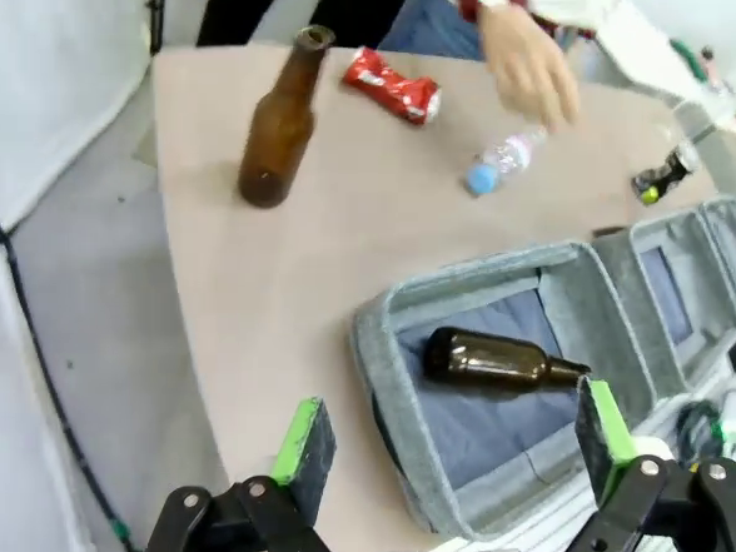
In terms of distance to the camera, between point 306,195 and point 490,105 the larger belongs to point 490,105.
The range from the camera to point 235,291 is 17.1 in.
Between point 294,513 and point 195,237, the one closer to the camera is point 294,513.
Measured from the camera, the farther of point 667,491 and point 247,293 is point 247,293.
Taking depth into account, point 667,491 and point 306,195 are 18.8 in apart.
